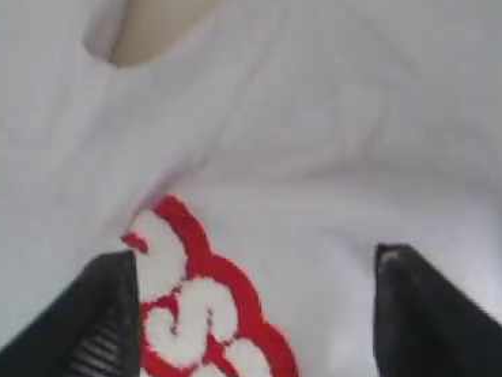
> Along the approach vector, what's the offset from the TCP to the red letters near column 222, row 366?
13.2 centimeters.
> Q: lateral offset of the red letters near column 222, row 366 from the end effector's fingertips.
1.1 centimeters left.
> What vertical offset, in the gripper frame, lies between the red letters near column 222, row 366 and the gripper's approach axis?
12.9 centimeters down.
